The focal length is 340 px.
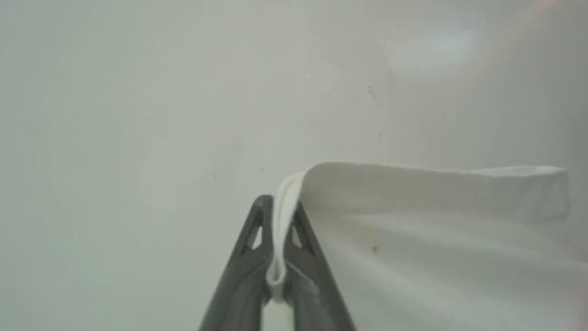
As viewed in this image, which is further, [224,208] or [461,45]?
[461,45]

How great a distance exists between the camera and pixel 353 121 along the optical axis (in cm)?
33.8

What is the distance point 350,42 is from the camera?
13.92 inches

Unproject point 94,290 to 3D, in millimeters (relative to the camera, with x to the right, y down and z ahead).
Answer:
(-153, 96, 254)

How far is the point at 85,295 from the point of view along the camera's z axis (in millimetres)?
252

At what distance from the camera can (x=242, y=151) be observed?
0.31 meters

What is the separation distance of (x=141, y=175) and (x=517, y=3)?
50.3cm

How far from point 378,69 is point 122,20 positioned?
0.870ft

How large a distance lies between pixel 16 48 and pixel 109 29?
8.3 cm

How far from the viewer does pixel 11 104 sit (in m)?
0.28

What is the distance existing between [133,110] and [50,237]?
0.12m

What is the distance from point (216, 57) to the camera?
32.0 cm

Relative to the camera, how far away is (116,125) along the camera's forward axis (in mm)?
286

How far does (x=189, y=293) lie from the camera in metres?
0.29

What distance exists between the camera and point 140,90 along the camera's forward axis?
0.30 meters

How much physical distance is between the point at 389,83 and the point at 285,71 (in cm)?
13.2

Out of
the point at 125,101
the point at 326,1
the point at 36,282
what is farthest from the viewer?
the point at 326,1

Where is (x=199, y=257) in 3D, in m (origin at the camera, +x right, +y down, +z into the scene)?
(-0.083, 0.080, 0.294)

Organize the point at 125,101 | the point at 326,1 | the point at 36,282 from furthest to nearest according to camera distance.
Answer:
the point at 326,1 > the point at 125,101 > the point at 36,282

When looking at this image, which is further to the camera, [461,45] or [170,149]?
[461,45]

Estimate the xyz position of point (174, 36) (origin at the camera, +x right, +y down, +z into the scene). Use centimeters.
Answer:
(-11.5, -12.5, 31.8)

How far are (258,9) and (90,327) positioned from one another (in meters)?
0.32

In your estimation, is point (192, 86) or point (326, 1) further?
point (326, 1)
